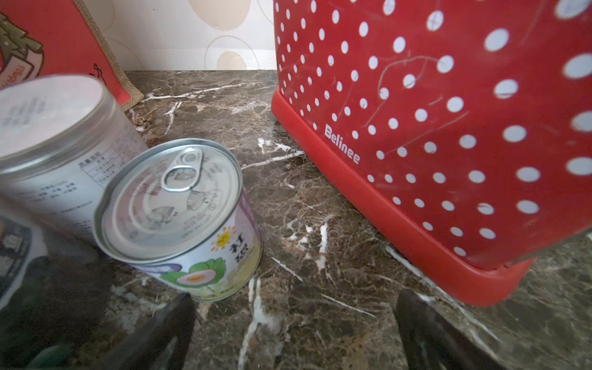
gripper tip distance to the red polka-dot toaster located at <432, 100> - 109 mm
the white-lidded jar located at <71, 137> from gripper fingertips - 148 mm
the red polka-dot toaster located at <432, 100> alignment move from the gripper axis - right: 65 mm and up: 77 mm
